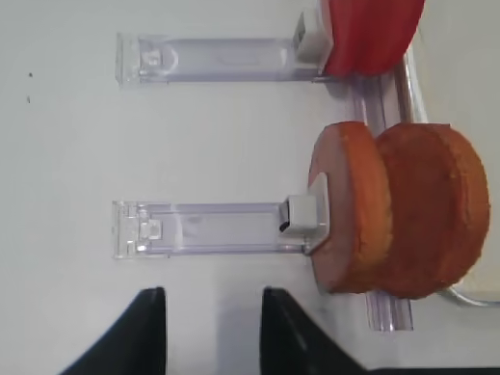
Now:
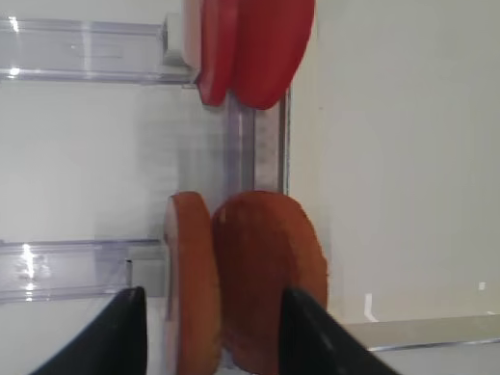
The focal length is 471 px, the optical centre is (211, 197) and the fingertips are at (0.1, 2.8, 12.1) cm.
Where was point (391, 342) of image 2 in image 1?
out of view
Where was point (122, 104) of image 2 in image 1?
[262, 96]
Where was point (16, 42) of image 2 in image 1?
[181, 55]
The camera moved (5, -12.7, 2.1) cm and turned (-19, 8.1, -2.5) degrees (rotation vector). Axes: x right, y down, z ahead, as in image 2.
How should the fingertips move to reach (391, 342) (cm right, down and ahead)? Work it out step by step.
Match in image 1: out of view, so can't triangulate
Depth: about 31.2 cm
Right of the camera = (x - centre x) * depth / focal length = (391 - 211) * 31.2 / 471 = 11.9 cm
Down from the camera = (y - centre y) * depth / focal length = (342 - 197) * 31.2 / 471 = 9.6 cm
Offset = (right, down, depth) - fingertips = (11.9, 9.6, 31.2) - (0.1, 2.8, 12.1) = (11.8, 6.8, 19.1) cm
Between the fingers? no
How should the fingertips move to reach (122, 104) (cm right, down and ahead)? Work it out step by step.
Match in image 1: (262, 96)
Lens distortion: small
Corrected for the turn = (262, 96) rotated by (19, -8.1, 2.5) degrees = (206, -85)
Parallax in y = -85 - 104 = -189 px
Pixels from centre = -85 - 197 = -282 px
Depth = (focal length * move down - pixels from centre * move ahead) / parallax = (471 * (-12.7) - (-282) * 2.1) / (-189) = (-5981.7 - (-592.2)) / (-189) = -5389.5 / (-189) = 28.5 cm
Right of the camera = (x - centre x) * depth / focal length = (122 - 211) * 28.5 / 471 = -5.4 cm
Down from the camera = (y - centre y) * depth / focal length = (104 - 197) * 28.5 / 471 = -5.6 cm
Offset = (right, down, depth) - fingertips = (-5.4, -5.6, 28.5) - (0.1, 2.8, 12.1) = (-5.5, -8.4, 16.4) cm
Between the fingers? no
